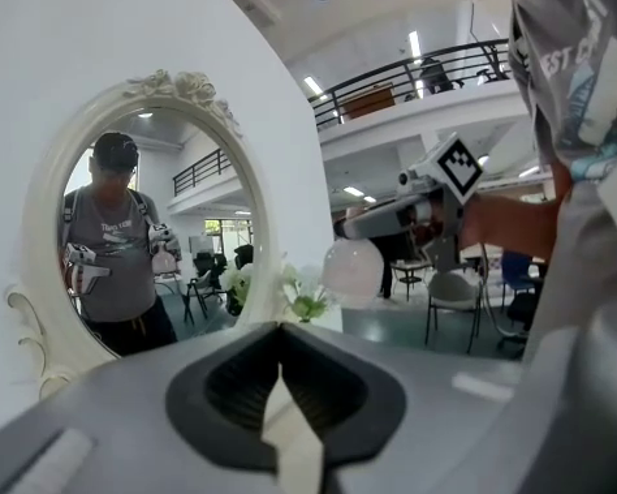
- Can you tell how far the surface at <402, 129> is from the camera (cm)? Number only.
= 239.4
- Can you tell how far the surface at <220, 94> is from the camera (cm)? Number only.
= 39.8
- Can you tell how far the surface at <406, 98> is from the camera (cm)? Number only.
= 245.3
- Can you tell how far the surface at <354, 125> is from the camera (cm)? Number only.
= 267.4
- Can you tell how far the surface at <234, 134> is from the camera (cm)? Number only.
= 43.8
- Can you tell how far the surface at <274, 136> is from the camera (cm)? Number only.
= 63.4
